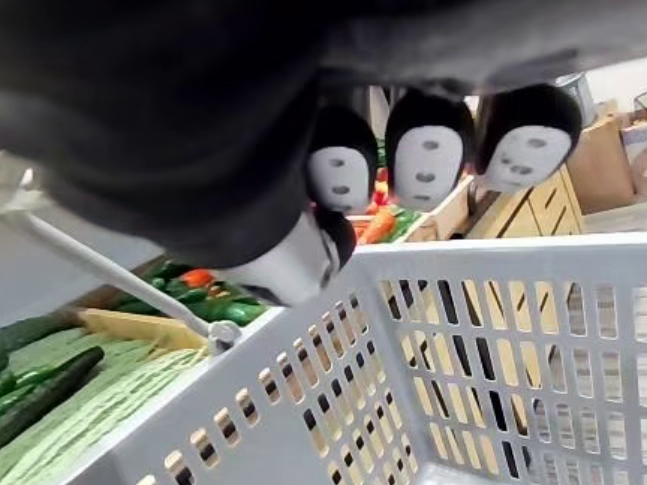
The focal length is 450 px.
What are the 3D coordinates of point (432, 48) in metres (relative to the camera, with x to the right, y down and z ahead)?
(0.016, -0.028, 0.064)

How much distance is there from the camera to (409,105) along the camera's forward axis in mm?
84

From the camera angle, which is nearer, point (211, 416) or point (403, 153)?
point (403, 153)

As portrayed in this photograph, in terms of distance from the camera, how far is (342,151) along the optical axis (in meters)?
0.09

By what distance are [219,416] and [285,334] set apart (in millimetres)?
57

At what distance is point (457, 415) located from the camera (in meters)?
0.32

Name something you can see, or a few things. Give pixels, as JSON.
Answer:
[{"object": "mesh wall", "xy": [593, 349]}]

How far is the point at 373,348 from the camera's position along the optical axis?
0.34 metres

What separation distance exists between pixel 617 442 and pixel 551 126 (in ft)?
0.83

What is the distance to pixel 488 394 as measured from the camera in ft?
0.98

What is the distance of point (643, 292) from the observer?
21.8 cm

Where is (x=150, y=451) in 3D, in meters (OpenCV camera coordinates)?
(-0.078, 0.095, 0.210)

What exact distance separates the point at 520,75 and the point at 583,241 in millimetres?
195

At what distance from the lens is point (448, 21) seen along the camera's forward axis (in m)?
0.06

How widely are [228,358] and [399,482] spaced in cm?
18.2

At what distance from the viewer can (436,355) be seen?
313mm

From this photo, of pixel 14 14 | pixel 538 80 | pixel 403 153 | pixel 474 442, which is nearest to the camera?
pixel 14 14

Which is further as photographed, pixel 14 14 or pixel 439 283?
pixel 439 283
